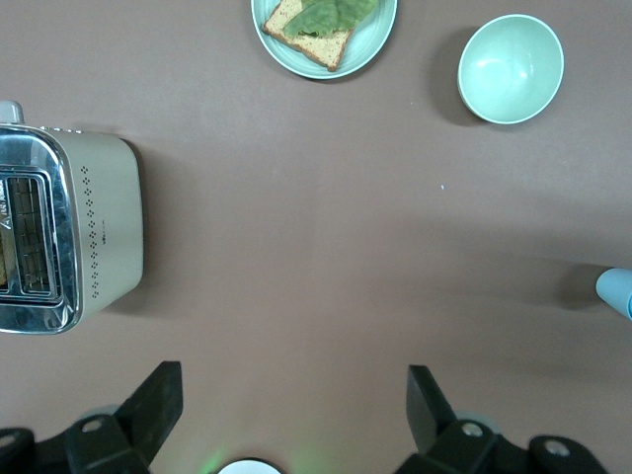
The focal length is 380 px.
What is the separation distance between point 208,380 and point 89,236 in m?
0.333

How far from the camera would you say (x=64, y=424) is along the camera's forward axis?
70.3cm

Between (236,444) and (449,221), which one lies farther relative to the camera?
(236,444)

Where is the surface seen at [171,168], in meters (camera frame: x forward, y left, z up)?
(0.597, 0.231, 0.114)

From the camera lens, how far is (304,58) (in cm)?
54.7

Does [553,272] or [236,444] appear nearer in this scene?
[553,272]

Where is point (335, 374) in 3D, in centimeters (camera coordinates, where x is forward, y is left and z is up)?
(65.7, -2.8, -23.0)

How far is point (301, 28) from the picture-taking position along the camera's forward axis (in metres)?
0.511

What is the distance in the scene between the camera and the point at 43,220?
1.456ft

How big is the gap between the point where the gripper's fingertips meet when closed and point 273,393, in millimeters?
551

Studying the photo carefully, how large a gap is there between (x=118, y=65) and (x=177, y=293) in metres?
0.364

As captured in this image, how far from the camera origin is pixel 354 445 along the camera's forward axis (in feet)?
2.247

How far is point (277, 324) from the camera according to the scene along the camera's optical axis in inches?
25.32

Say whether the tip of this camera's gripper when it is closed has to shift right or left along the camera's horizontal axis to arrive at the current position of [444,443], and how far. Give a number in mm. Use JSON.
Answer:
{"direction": "right", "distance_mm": 43}

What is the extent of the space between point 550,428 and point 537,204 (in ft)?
1.295

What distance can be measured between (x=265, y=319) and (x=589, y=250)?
52.8 cm

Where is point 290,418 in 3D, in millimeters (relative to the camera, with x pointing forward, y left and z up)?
(679, 50, -315)

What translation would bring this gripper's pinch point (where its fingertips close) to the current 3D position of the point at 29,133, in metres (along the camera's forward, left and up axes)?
(0.258, 0.313, 0.182)

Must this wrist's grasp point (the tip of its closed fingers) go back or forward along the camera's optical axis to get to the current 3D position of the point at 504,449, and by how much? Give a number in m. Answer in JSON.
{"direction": "back", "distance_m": 0.062}

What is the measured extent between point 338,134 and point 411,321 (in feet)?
1.057

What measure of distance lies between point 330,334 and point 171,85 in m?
0.464

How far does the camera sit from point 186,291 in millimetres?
639

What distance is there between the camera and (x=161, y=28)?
0.554m

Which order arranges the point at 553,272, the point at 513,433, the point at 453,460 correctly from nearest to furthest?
the point at 453,460
the point at 553,272
the point at 513,433

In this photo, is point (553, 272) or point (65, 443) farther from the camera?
point (553, 272)

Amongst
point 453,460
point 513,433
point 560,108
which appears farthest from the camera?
point 513,433

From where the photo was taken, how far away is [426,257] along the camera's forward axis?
0.608m
